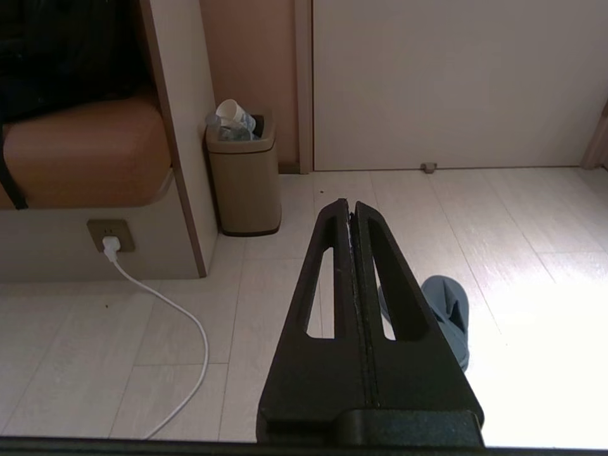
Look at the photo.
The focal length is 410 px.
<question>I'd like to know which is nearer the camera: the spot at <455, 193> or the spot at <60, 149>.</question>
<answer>spot at <60, 149></answer>
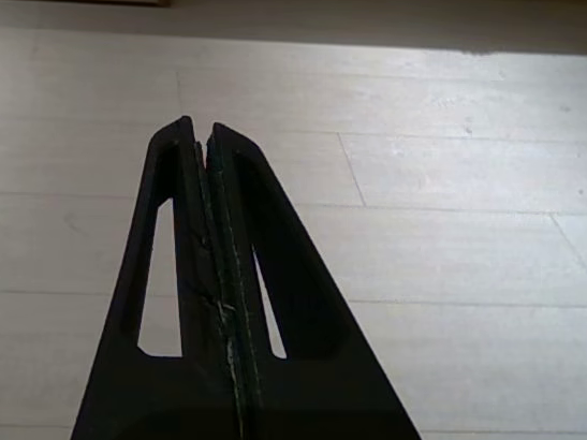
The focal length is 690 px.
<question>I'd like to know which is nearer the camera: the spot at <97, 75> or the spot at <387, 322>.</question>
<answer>spot at <387, 322></answer>
